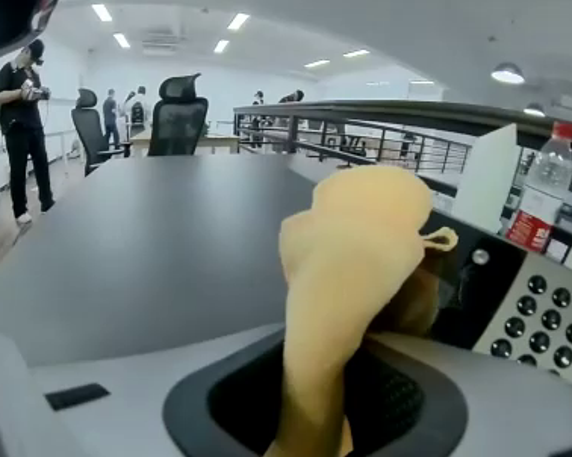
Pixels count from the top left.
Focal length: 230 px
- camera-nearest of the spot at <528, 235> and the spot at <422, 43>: spot at <528, 235>
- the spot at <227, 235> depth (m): 0.332
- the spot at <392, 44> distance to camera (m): 2.634
